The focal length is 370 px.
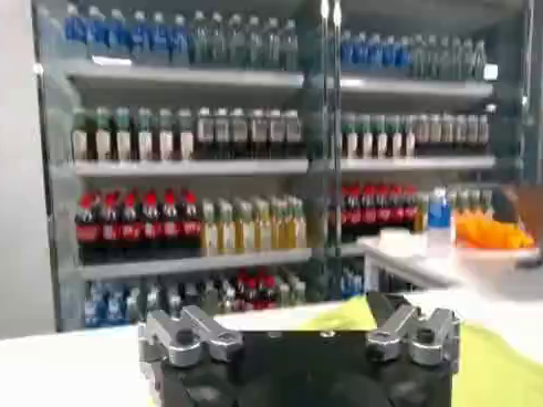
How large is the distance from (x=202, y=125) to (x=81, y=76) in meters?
0.457

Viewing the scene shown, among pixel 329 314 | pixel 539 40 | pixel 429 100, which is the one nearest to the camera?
pixel 329 314

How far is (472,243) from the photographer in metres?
1.224

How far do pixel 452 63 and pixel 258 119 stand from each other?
99.2 cm

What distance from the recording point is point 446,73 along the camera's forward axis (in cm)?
170.2

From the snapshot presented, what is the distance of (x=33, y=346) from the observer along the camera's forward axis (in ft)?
1.901

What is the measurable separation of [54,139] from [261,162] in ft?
2.330

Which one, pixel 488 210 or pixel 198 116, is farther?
pixel 488 210

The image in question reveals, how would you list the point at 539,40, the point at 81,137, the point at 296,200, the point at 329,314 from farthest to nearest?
the point at 539,40 > the point at 296,200 > the point at 81,137 > the point at 329,314

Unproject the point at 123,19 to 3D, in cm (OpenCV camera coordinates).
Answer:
(-52.1, -64.7, 128.3)

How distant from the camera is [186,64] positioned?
1.396 metres

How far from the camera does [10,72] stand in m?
1.656

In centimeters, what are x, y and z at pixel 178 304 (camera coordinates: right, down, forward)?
(-34.3, 37.3, 134.0)

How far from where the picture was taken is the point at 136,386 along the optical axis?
0.466m

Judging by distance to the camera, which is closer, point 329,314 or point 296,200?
point 329,314

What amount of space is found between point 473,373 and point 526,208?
726 millimetres

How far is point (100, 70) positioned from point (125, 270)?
2.307ft

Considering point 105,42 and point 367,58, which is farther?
point 367,58

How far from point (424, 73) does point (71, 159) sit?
1.524 metres

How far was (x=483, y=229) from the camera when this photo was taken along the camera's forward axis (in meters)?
1.188

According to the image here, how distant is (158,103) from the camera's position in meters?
1.585

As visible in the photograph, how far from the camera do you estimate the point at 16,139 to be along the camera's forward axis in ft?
5.502

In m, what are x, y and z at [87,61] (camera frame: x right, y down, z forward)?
(-0.644, -0.498, 1.279)
